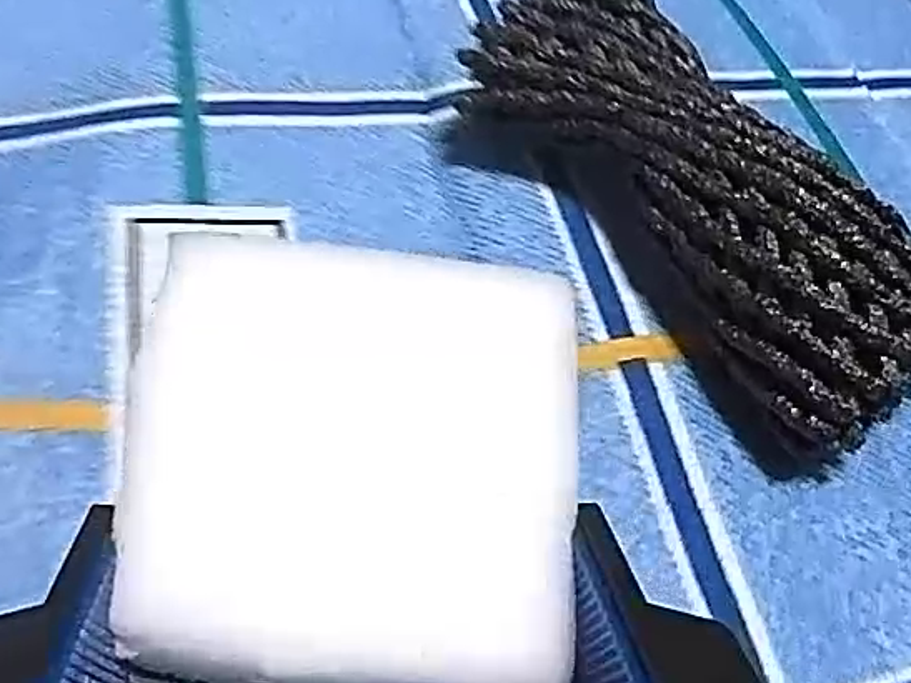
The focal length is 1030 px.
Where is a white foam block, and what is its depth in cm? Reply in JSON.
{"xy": [352, 433], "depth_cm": 11.5}
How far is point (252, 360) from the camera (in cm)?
12.0
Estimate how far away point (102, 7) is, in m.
0.26
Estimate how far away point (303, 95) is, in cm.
23.9
